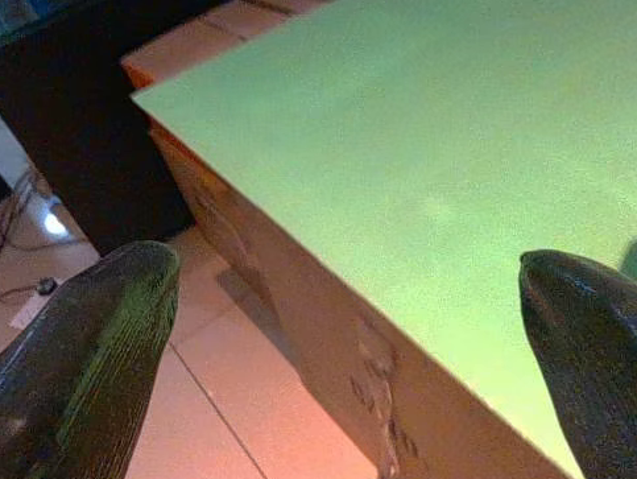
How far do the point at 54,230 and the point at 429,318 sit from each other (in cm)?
110.8

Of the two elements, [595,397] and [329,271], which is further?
[329,271]

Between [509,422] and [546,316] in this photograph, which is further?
[509,422]

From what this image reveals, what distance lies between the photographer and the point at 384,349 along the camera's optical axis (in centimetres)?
36.4

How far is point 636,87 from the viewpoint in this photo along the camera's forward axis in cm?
42.7

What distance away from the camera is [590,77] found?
44.7 centimetres

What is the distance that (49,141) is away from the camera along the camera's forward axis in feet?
2.79

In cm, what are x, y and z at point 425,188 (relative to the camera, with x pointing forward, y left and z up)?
(38.2, -7.6, 3.6)

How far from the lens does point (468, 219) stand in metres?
0.35

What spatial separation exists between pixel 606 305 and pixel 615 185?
1.071 ft

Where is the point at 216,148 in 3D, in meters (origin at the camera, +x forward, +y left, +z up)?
(0.453, 0.087, 0.077)

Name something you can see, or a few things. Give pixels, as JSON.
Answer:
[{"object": "dark cabinet", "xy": [63, 106]}]

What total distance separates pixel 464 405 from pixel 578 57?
340 millimetres

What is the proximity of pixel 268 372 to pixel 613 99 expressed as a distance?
2.084ft

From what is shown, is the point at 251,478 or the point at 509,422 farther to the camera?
the point at 251,478

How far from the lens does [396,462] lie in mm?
623

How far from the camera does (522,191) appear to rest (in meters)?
0.36

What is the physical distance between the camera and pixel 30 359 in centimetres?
6.3
